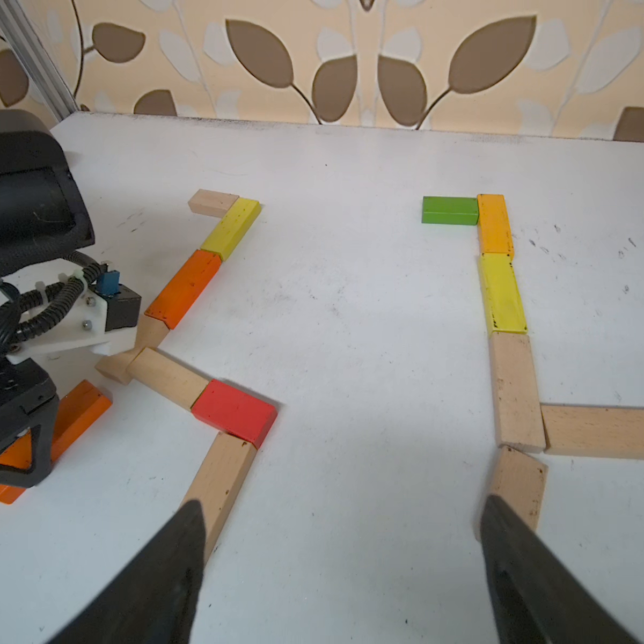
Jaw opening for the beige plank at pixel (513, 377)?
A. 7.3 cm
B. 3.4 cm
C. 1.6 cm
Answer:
B
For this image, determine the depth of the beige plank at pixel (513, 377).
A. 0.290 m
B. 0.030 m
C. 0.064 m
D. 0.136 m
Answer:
A
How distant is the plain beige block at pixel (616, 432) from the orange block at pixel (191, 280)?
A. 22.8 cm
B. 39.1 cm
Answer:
B
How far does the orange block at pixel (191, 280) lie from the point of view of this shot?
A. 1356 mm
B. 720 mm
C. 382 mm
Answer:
C
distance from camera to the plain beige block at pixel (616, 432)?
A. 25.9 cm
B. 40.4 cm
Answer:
A
